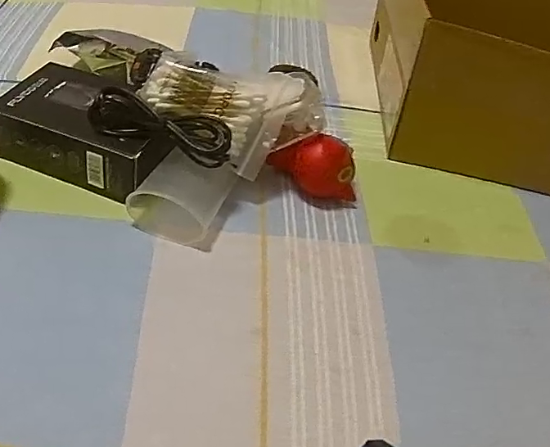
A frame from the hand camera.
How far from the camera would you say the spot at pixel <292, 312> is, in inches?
approximately 14.3 inches

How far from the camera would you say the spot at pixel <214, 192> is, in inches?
approximately 15.7 inches

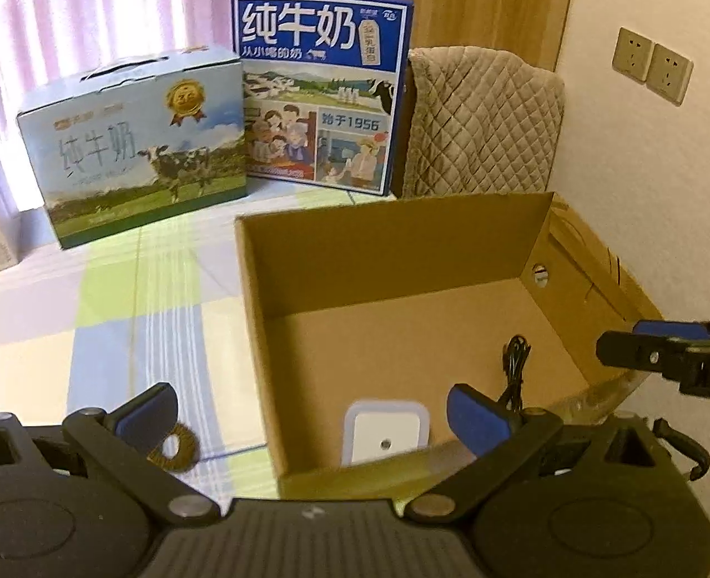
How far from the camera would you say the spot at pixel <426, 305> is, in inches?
approximately 17.7 inches

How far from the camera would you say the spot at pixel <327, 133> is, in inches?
approximately 21.0 inches

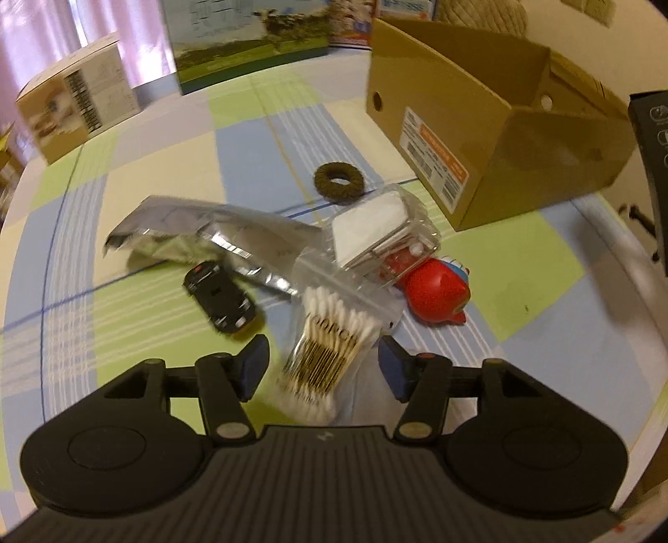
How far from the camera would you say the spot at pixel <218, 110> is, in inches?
approximately 14.5 inches

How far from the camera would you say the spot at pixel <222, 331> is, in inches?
approximately 7.5 inches

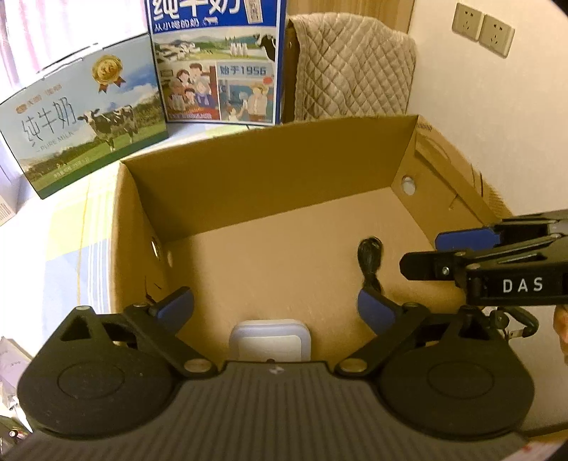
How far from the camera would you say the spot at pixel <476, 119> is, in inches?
approximately 19.5 inches

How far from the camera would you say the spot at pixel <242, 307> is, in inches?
approximately 10.2 inches

